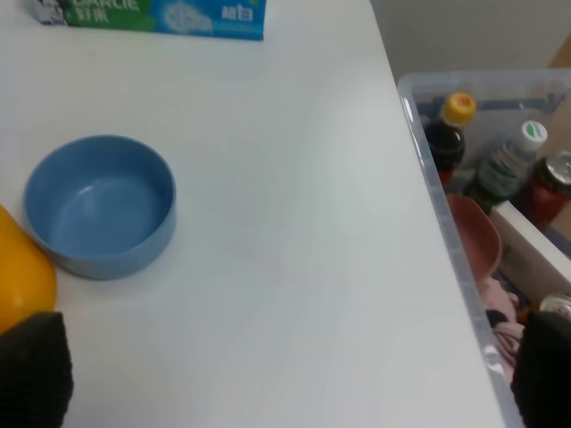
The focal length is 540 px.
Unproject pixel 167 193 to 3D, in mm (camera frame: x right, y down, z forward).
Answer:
(-103, -18, 465)

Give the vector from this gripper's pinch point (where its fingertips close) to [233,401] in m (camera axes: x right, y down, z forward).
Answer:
(-0.043, 0.110, 0.288)

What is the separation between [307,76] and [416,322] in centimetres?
28.7

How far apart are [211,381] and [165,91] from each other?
0.30 m

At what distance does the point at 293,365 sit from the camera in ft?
1.40

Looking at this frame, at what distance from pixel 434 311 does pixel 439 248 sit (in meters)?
0.06

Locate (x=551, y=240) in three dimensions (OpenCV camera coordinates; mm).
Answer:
(324, 31, 672)

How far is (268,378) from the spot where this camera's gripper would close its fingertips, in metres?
0.32

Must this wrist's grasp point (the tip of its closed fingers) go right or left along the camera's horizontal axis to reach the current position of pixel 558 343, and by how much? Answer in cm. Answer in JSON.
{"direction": "right", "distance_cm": 4.9}

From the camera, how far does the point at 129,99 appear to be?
544mm

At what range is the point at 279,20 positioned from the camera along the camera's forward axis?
2.058 feet

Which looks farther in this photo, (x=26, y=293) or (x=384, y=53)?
(x=384, y=53)

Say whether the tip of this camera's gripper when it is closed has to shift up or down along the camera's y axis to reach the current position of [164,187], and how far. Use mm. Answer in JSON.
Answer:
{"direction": "up", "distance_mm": 53}

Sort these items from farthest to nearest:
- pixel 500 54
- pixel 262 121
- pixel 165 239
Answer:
pixel 500 54 > pixel 262 121 > pixel 165 239

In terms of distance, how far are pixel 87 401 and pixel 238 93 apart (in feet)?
1.07

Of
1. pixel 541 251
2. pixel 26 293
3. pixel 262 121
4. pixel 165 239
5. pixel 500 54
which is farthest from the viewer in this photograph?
pixel 500 54

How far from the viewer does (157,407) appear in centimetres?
40.0

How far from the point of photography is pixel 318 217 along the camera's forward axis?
501 millimetres

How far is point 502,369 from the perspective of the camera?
44.3 cm

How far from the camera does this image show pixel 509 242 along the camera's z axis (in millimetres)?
673

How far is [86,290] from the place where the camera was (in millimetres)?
440

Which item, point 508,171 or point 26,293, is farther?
point 508,171

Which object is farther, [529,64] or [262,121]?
[529,64]

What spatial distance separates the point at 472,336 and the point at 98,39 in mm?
471

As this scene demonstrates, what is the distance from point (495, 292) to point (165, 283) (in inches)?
15.53

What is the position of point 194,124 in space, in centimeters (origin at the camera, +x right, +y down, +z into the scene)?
(-9.1, -9.0, 53.8)

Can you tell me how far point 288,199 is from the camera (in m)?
0.51
